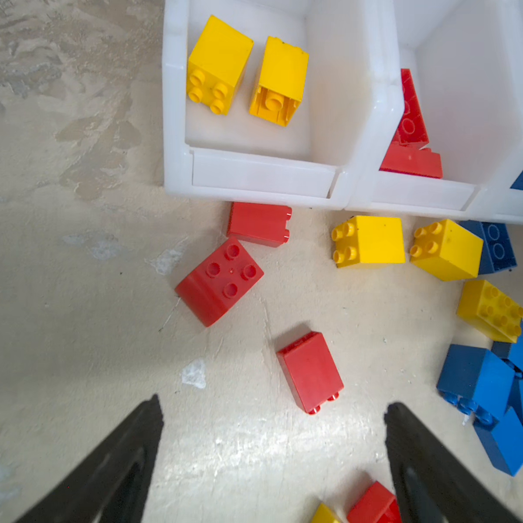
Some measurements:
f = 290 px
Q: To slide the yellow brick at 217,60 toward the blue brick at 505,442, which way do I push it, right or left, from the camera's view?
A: right
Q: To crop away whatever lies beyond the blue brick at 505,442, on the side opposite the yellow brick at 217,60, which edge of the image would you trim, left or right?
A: right
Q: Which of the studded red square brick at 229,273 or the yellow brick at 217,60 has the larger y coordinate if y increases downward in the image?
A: the studded red square brick
